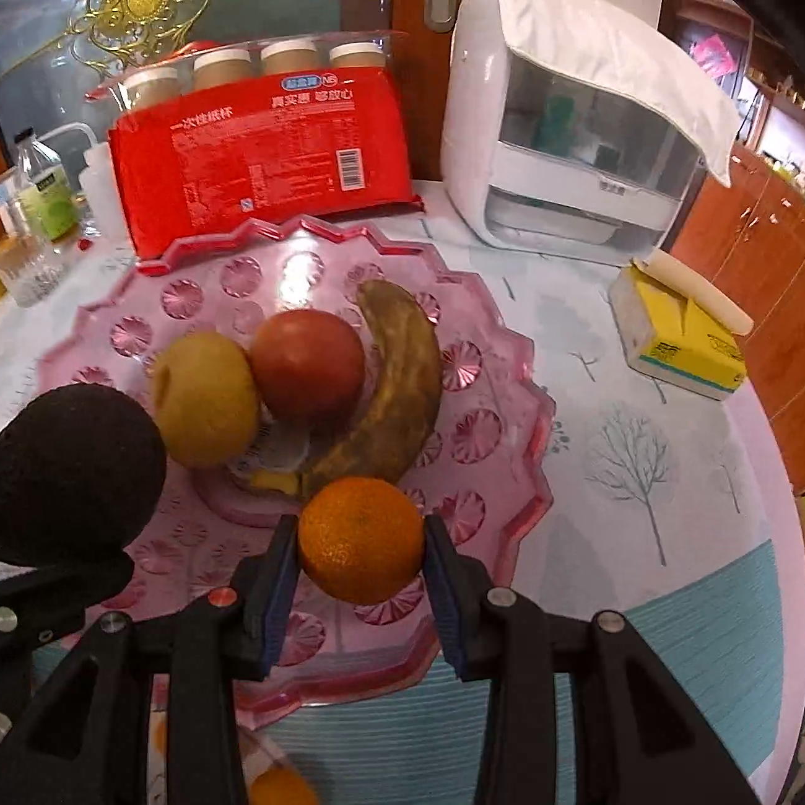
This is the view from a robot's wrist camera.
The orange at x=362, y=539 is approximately 35 millimeters in width.
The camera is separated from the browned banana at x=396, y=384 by 174 millimeters.
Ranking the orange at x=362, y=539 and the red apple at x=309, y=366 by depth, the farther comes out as the red apple.
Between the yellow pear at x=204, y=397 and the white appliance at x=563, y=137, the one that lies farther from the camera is the white appliance.
